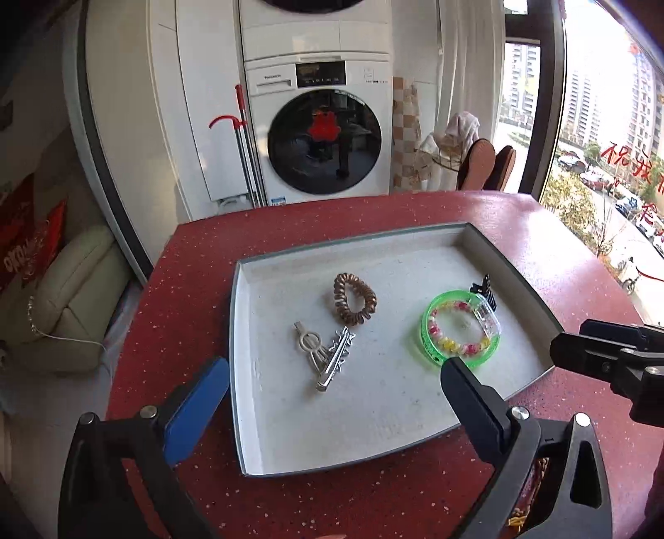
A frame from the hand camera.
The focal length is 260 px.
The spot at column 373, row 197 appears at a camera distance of 0.42 m.
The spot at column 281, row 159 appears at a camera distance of 1.00 m.
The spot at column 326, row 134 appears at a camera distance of 0.94 m.
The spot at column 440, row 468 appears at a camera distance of 0.14 m.
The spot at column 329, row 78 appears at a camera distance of 0.77 m.
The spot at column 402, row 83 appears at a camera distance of 0.88 m.
